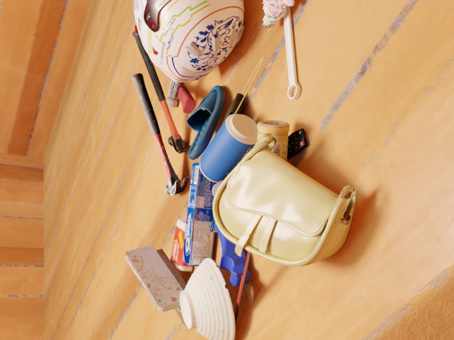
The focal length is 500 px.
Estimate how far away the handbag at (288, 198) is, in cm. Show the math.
Opposite edges: (225, 177), (340, 248)
Physical size across the line of sight: about 21.1 cm
Size in pixels = sqrt((340 - 225)^2 + (248 - 177)^2) = 135 px
Depth = focal length * physical size / size in pixels = 500 * 21.1 / 135 = 78.1 cm
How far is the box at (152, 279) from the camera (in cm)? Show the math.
Opposite edges: (137, 248), (183, 321)
Physical size across the line of sight: about 20.1 cm
Size in pixels = sqrt((183 - 137)^2 + (321 - 248)^2) = 86 px
Depth = focal length * physical size / size in pixels = 500 * 20.1 / 86 = 116.9 cm
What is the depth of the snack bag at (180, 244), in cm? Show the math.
Opposite edges: (178, 217), (187, 271)
Physical size across the line of sight: about 13.1 cm
Size in pixels = sqrt((187 - 178)^2 + (271 - 217)^2) = 55 px
Depth = focal length * physical size / size in pixels = 500 * 13.1 / 55 = 119.1 cm
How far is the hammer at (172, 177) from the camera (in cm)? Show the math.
Opposite edges: (141, 74), (177, 194)
Physical size across the line of sight: about 32.3 cm
Size in pixels = sqrt((177 - 141)^2 + (194 - 74)^2) = 125 px
Depth = focal length * physical size / size in pixels = 500 * 32.3 / 125 = 129.2 cm
